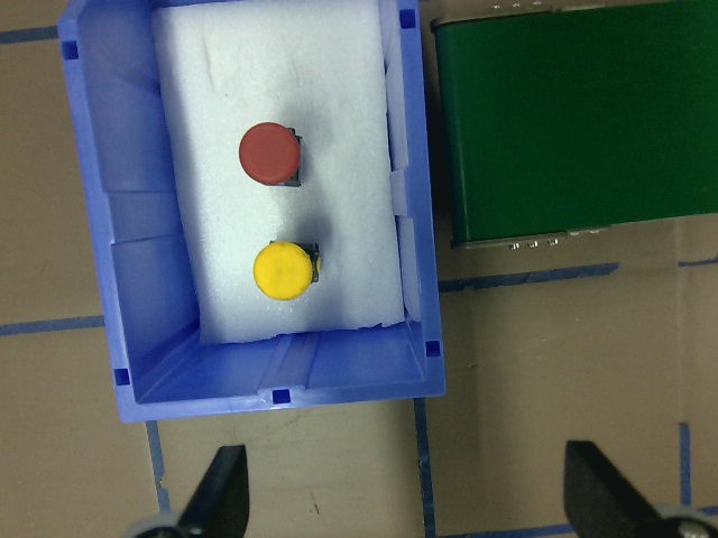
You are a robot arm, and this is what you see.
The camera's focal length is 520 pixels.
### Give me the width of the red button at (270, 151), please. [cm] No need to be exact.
about 4 centimeters

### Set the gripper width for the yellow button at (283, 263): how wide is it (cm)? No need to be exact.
about 4 centimeters

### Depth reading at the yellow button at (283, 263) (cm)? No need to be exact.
about 34 centimeters

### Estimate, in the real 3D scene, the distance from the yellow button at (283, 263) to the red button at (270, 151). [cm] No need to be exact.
about 7 centimeters

